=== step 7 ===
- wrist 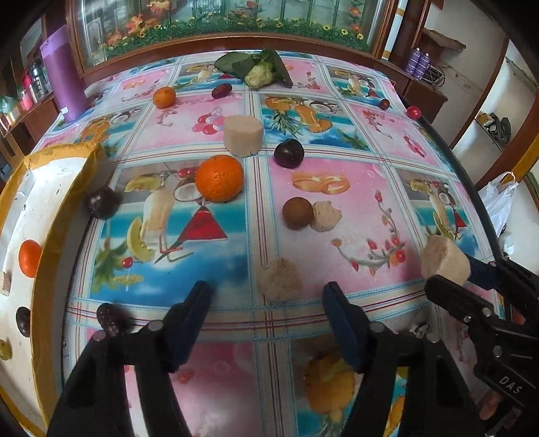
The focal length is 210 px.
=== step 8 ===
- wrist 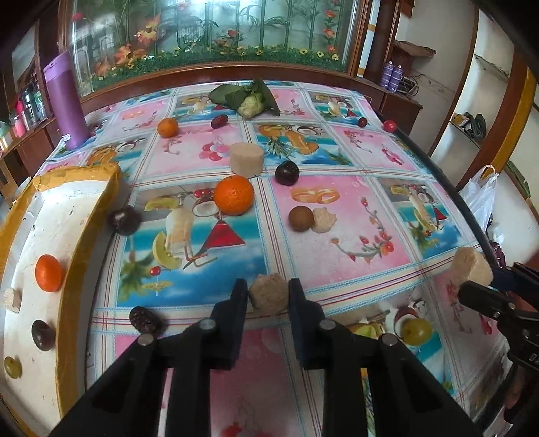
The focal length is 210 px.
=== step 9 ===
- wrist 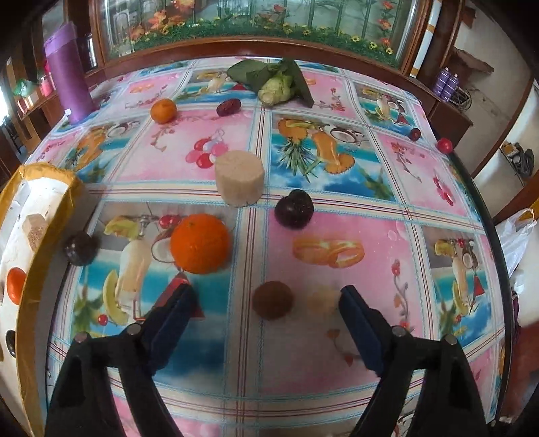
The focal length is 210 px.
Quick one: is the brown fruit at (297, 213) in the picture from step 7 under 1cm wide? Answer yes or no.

no

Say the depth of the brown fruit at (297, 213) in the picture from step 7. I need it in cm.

13.2cm

